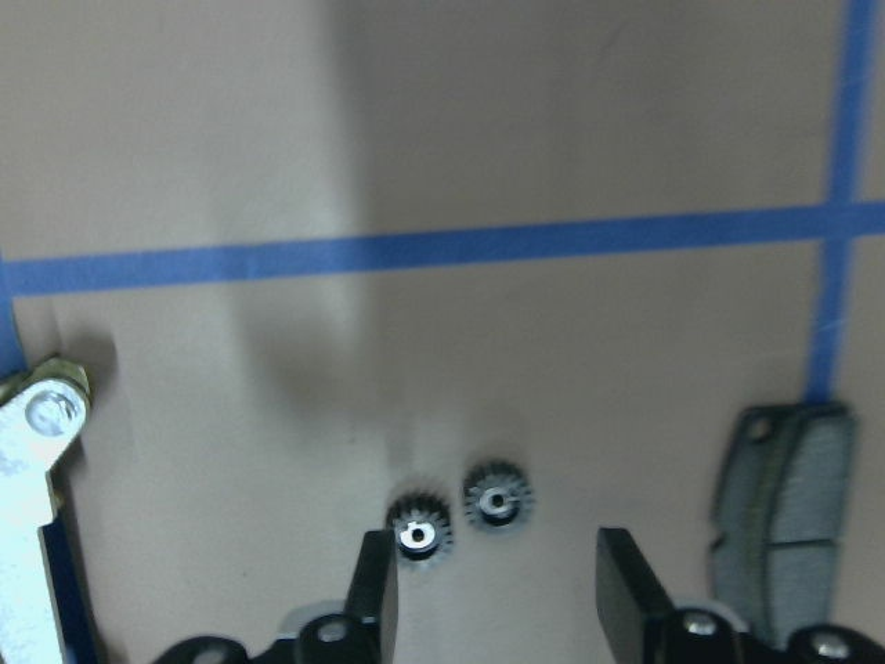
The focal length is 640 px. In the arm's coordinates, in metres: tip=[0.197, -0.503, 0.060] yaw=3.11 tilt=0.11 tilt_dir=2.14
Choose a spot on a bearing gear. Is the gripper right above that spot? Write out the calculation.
Bearing gear: at (499, 498)
Spot straight below the gripper: (475, 476)
Error right in the picture ≈ 0.009 m
Error up in the picture ≈ -0.009 m
Picture right, in the arm's axes = (cos(yaw), sin(yaw)) = (cos(3.11), sin(3.11)) = (-1.000, 0.032)
Picture up, in the arm's axes = (-sin(yaw), cos(yaw)) = (-0.032, -1.000)
Move = error right × picture right + error up × picture up = 0.009 × (-1.000, 0.032) + (-0.009) × (-0.032, -1.000) = (-0.009, 0.009) m
Goal = tip + move = (0.197, -0.503) + (-0.009, 0.009) = (0.188, -0.494) m
Distance to move = √((-0.009)² + 0.009²) = 0.013 m
Lined up (within 0.02 m)? 0.013 < 0.02, so yes
